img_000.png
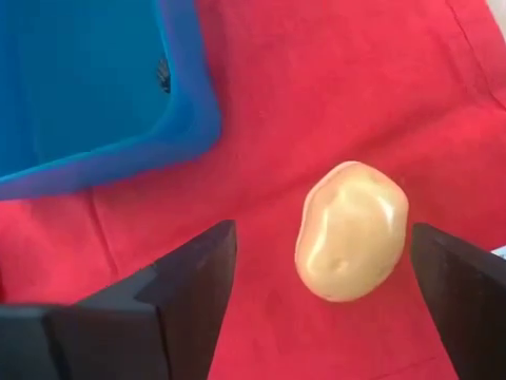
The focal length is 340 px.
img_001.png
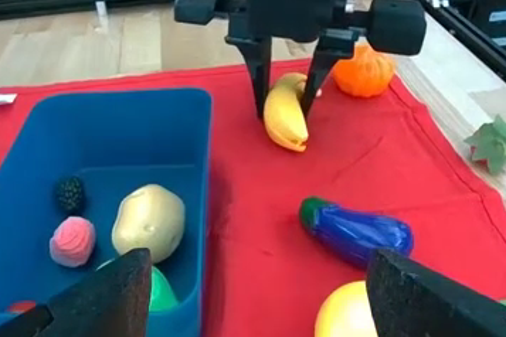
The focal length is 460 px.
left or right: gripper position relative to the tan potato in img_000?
left
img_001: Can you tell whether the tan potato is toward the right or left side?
left
